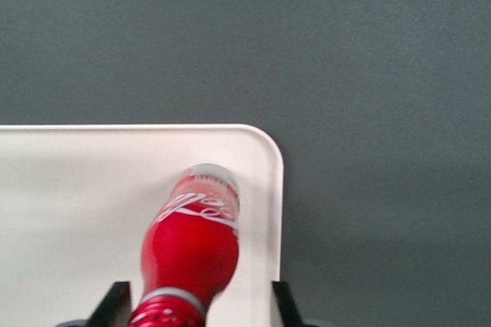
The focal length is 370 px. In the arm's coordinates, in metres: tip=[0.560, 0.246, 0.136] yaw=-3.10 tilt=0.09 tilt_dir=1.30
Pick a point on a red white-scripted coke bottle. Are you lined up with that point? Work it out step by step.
Red white-scripted coke bottle: pixel (193, 253)
Spot straight below the gripper: (195, 297)
Offset right in the picture ≈ -0.002 m
Offset up in the picture ≈ 0.013 m
Picture right, in the arm's axes = (cos(yaw), sin(yaw)) = (cos(-3.10), sin(-3.10)) = (-0.999, -0.042)
Picture up, in the arm's axes = (-sin(yaw), cos(yaw)) = (0.042, -0.999)
Move = offset right * picture right + offset up * picture up = -0.002 * (-0.999, -0.042) + 0.013 * (0.042, -0.999) = (0.003, -0.013) m
Goal = tip + move = (0.560, 0.246) + (0.003, -0.013) = (0.563, 0.233) m
Length of the move = sqrt(0.003^2 + (-0.013)^2) = 0.013 m
Lined up (within 0.02 m)? 0.013 < 0.02, so yes
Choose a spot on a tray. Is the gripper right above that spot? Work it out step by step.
Tray: pixel (26, 220)
Spot straight below the gripper: (195, 297)
Offset right in the picture ≈ -0.160 m
Offset up in the picture ≈ -0.018 m (measured in the arm's xy plane; from this camera angle, the point appears above the landing spot)
Picture right, in the arm's axes = (cos(yaw), sin(yaw)) = (cos(-3.10), sin(-3.10)) = (-0.999, -0.042)
Picture up, in the arm's axes = (-sin(yaw), cos(yaw)) = (0.042, -0.999)
Move = offset right * picture right + offset up * picture up = -0.160 * (-0.999, -0.042) + (-0.018) * (0.042, -0.999) = (0.159, 0.025) m
Goal = tip + move = (0.560, 0.246) + (0.159, 0.025) = (0.719, 0.271) m
Length of the move = sqrt(0.159^2 + 0.025^2) = 0.161 m
Lined up (within 0.02 m)? 0.161 >= 0.02, so no
